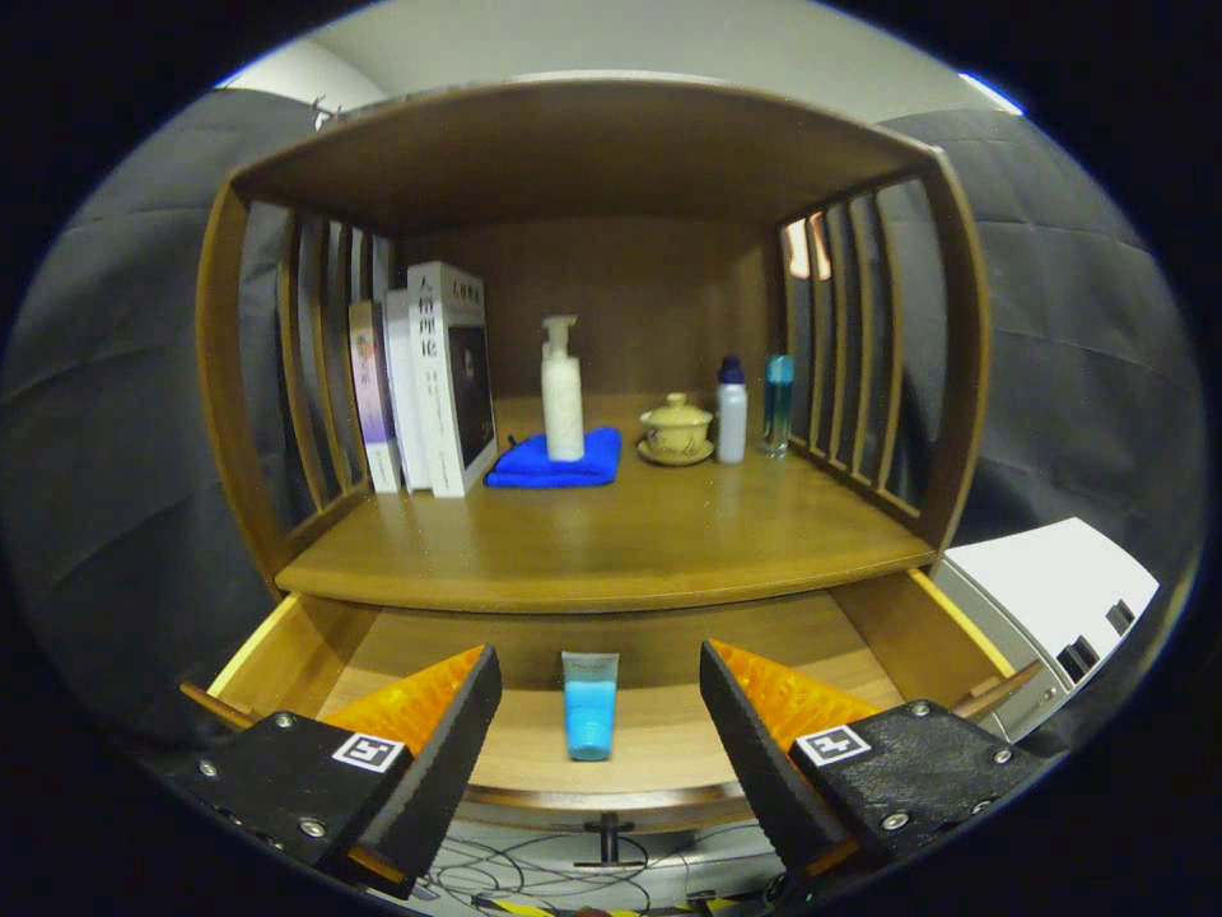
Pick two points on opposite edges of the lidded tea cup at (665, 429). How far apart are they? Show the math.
Physical span ≈ 7.5 cm
Edges: (642, 429), (708, 429)
Apparent span = 708 - 642 = 66 px
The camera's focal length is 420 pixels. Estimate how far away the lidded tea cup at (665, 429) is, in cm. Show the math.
Distance from the camera = focal length * physical span / apparent span = 420 * 7.5 / 66 = 47.7 cm
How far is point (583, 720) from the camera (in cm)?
23.7
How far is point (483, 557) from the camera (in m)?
0.299
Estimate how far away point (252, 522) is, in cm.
23.2
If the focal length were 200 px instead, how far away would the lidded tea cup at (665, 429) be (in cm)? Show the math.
Distance from the camera = focal length * physical span / apparent span = 200 * 7.5 / 66 = 22.7 cm
